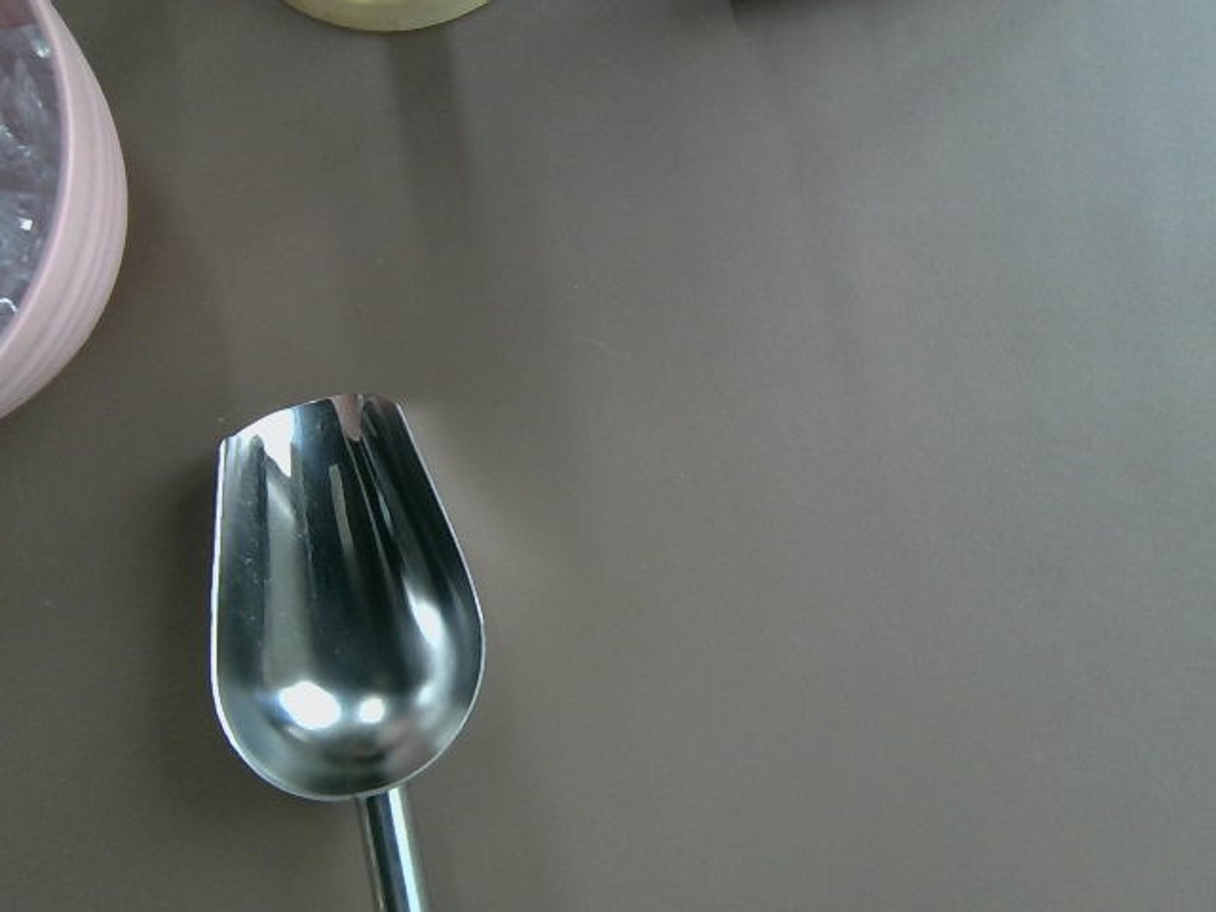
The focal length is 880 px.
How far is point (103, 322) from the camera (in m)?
0.35
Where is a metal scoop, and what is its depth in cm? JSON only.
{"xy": [348, 637], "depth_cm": 33.0}
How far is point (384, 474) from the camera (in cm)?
33.8
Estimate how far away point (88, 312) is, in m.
0.29
